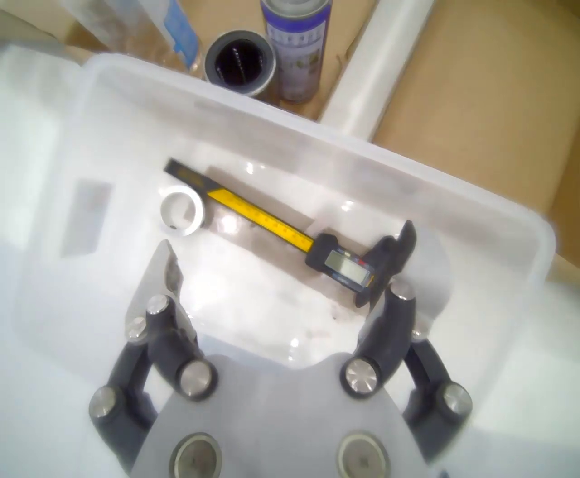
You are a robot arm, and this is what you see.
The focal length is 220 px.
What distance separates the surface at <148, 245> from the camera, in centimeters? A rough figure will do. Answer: 22 centimetres.
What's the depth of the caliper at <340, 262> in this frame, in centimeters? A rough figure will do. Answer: 20 centimetres.
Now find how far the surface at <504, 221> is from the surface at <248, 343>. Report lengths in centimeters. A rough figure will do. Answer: 23 centimetres.
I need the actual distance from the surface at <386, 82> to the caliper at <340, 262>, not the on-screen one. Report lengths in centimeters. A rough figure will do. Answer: 19 centimetres.
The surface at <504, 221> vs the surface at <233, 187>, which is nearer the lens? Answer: The surface at <504, 221>.
